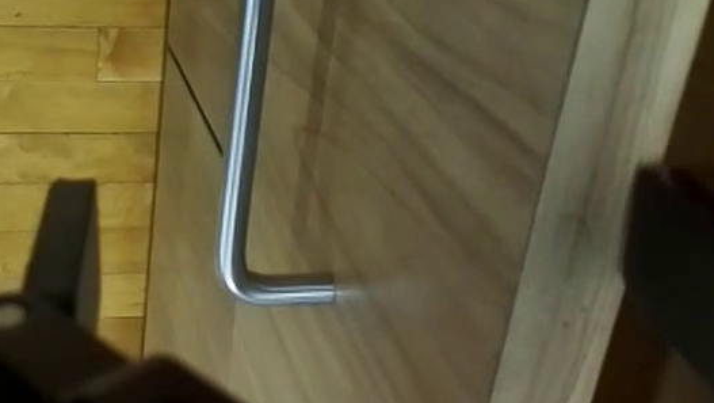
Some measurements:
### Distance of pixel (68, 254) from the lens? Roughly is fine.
It's 128 millimetres away.

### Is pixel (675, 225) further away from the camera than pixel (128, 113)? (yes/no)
no

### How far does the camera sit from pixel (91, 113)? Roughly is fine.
Close to 984 millimetres.

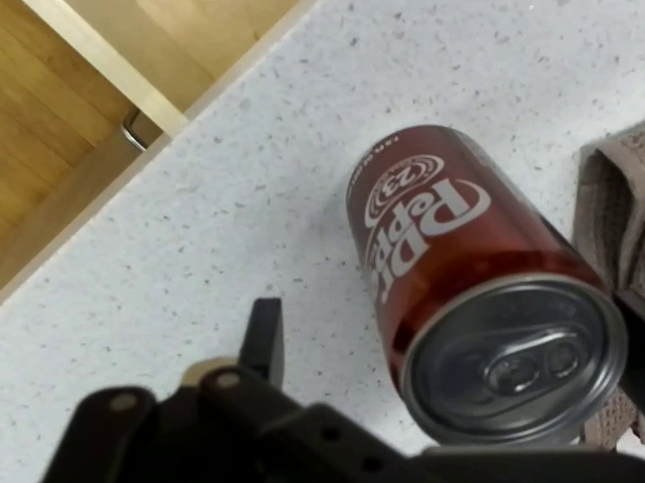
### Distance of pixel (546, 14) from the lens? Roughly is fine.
It's 203 millimetres away.

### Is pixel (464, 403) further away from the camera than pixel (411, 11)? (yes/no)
no

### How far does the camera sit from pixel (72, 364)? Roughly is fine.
Close to 251 millimetres.

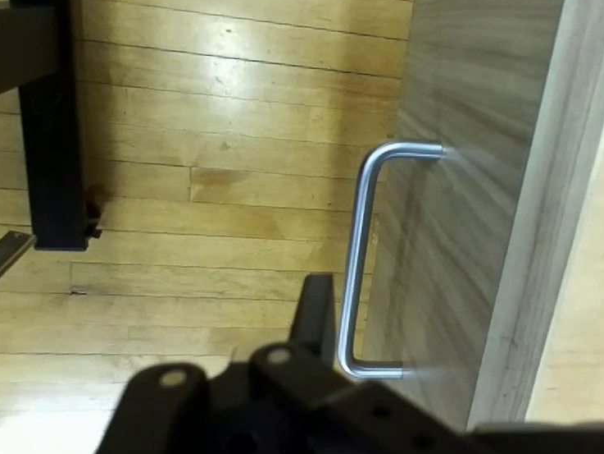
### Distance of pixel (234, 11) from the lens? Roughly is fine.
It's 898 millimetres away.

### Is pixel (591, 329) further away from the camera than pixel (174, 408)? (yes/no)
yes

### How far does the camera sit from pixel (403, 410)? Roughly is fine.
Close to 92 millimetres.

